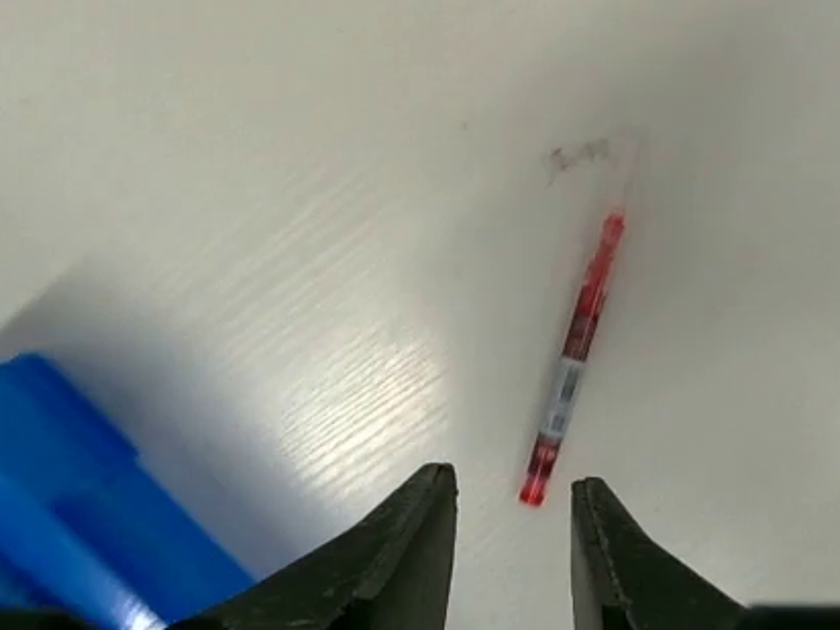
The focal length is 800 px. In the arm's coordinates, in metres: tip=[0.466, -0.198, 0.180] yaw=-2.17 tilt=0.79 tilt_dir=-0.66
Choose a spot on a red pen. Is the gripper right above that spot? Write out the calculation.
Red pen: at (573, 355)
Where the gripper would land: (502, 401)
Error right in the image ≈ 0.026 m
Error up in the image ≈ 0.018 m
Image right, in the arm's axes = (cos(yaw), sin(yaw)) = (cos(-2.17), sin(-2.17)) = (-0.564, -0.826)
Image up, in the arm's axes = (-sin(yaw), cos(yaw)) = (0.826, -0.564)
Move = error right × image right + error up × image up = 0.026 × (-0.564, -0.826) + 0.018 × (0.826, -0.564) = (0.000, -0.032) m
New position = tip + move = (0.466, -0.198) + (0.000, -0.032) = (0.466, -0.230) m
Distance to move = √(0.000² + (-0.032)²) = 0.032 m
Lined up (within 0.02 m)? 0.032 ≥ 0.02, so no
